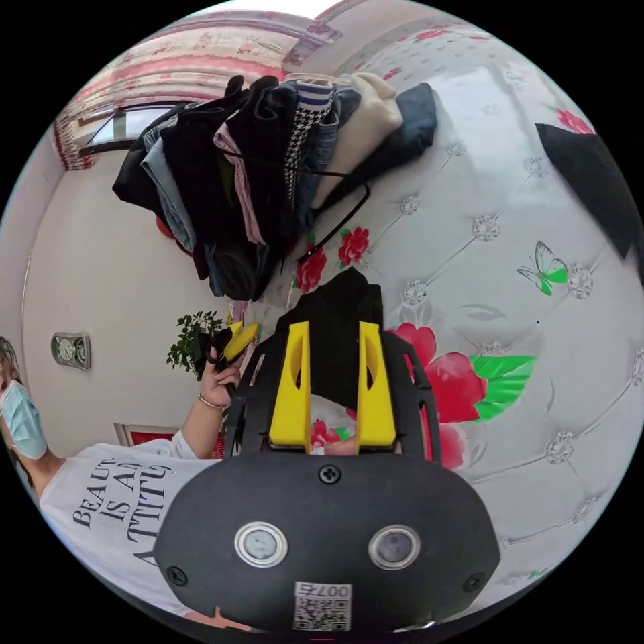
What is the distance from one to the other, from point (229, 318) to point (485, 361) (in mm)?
1472

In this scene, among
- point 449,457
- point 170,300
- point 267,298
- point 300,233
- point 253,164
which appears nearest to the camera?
point 449,457

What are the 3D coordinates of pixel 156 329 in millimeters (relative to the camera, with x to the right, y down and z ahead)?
(-1424, 11, 1231)

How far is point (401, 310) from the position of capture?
243mm

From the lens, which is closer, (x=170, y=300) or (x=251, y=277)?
(x=251, y=277)

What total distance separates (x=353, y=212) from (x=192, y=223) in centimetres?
36.3

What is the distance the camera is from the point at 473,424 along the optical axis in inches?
5.54

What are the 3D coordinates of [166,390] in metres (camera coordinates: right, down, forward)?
(-1.412, 0.558, 1.279)

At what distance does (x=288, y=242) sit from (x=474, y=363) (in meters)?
0.60

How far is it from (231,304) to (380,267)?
1315mm

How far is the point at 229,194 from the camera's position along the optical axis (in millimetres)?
301

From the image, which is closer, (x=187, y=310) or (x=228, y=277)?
(x=228, y=277)

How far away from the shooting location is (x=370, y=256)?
300 millimetres

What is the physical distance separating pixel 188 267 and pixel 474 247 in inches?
73.05

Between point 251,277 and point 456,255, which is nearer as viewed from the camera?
point 456,255

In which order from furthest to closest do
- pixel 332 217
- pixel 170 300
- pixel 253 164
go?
pixel 170 300 > pixel 332 217 > pixel 253 164

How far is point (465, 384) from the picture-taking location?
160 millimetres

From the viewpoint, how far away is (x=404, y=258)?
24.2 cm

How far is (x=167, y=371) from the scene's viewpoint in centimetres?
129.1

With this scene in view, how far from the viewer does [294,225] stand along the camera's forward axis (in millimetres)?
453

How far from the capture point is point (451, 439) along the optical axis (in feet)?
0.51

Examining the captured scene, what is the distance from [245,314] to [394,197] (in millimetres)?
1017

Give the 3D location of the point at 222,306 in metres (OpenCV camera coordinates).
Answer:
(-0.898, -0.196, 1.524)
